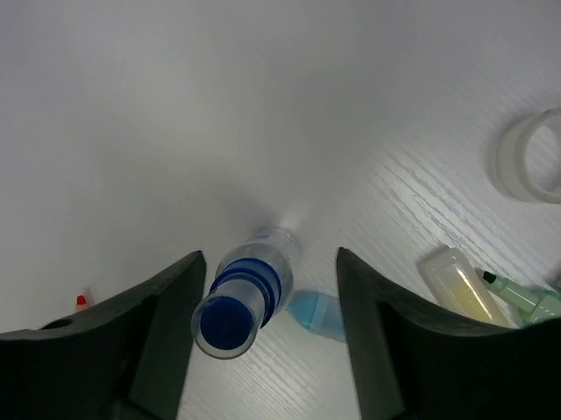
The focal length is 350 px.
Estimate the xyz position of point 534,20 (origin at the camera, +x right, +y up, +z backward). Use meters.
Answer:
(0.144, 0.110, -0.196)

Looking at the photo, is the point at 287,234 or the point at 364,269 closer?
the point at 364,269

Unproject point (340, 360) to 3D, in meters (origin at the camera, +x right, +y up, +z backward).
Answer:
(0.036, -0.091, -0.212)

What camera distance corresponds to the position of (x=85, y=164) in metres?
0.220

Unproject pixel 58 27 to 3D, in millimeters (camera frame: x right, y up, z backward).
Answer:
(-143, 118, -219)

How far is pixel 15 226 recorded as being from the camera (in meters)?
0.226

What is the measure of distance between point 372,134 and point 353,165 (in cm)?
2.2

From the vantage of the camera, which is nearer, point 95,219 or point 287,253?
point 287,253

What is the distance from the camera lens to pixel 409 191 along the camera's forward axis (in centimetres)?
20.5

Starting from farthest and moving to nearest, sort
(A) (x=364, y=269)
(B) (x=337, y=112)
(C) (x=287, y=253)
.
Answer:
1. (B) (x=337, y=112)
2. (C) (x=287, y=253)
3. (A) (x=364, y=269)

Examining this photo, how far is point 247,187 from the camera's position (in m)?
0.212

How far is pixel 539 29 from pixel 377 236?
0.150 m

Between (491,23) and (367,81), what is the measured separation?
0.253 ft

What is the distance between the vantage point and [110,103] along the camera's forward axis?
0.218 meters

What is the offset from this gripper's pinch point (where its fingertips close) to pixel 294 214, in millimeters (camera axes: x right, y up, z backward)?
(12, 18, -61)

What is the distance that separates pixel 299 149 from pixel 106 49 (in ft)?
0.452

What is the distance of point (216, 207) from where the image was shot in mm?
214

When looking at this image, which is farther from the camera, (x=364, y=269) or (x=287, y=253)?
(x=287, y=253)

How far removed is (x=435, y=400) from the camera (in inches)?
2.28

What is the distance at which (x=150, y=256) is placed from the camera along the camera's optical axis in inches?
8.62

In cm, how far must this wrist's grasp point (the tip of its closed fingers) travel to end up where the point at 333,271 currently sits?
7.3

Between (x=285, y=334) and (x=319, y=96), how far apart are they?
147mm

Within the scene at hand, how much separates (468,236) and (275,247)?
123 millimetres

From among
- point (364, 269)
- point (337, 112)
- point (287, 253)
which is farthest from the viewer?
point (337, 112)

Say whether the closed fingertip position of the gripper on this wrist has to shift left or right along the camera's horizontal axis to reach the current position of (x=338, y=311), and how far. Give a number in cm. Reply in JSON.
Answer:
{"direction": "right", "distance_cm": 3.8}

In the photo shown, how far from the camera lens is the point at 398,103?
203 millimetres

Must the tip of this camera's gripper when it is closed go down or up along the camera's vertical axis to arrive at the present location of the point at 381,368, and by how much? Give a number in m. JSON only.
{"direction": "down", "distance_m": 0.017}
